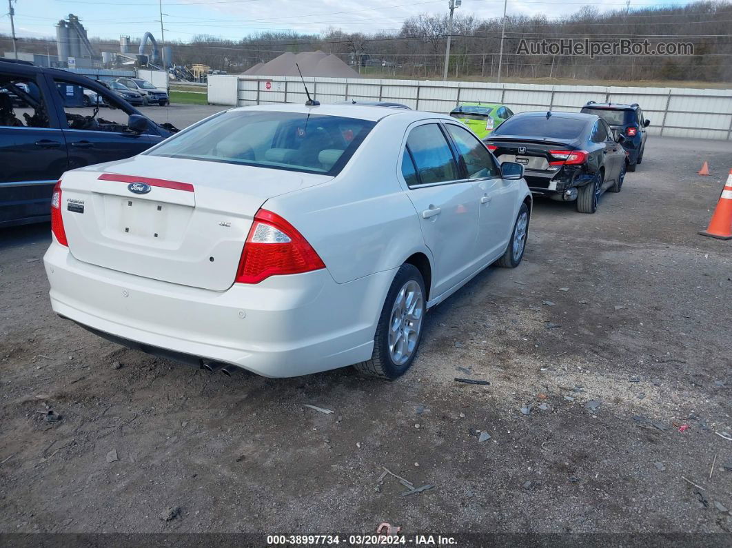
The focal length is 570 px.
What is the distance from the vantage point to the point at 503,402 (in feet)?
11.4

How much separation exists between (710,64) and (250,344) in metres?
84.2

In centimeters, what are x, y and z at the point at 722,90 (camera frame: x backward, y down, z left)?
(-2950, -945, -1834)

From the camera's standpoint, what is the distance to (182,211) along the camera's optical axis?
2764mm

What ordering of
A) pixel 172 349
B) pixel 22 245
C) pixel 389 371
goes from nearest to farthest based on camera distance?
pixel 172 349
pixel 389 371
pixel 22 245

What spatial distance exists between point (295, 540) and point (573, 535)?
1175 millimetres

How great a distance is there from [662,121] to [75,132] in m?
32.1

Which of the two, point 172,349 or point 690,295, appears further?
point 690,295

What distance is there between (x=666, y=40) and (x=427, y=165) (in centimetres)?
8385

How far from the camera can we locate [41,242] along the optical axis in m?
6.35

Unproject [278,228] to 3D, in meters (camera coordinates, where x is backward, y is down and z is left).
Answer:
(-2.64, -0.21, 0.40)

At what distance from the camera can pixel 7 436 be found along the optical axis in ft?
9.48

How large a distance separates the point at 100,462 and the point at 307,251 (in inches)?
55.8

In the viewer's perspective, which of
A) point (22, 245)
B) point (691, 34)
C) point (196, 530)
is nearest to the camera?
point (196, 530)

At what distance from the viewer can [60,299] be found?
3232 millimetres

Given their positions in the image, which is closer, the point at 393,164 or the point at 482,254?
the point at 393,164

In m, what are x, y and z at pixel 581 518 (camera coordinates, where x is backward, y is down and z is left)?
(-2.54, 1.08, -0.95)

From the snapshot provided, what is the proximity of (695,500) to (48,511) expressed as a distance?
114 inches

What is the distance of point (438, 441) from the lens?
10.0ft

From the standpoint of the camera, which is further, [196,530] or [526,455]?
[526,455]

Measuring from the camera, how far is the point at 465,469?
2.84 metres

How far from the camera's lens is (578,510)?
2.58 meters

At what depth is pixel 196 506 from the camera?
2492mm
